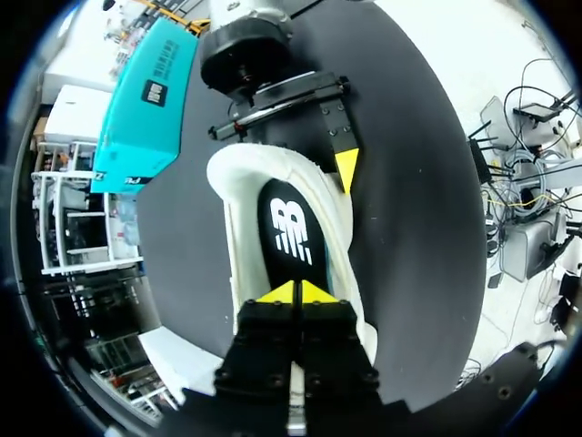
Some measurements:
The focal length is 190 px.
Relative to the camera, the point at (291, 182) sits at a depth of 0.110 m.
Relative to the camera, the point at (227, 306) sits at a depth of 0.259 m.
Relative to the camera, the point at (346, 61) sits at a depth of 0.171 m.
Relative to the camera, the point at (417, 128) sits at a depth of 0.147 m.
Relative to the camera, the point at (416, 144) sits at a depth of 0.150 m.
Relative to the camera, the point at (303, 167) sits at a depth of 0.116 m.
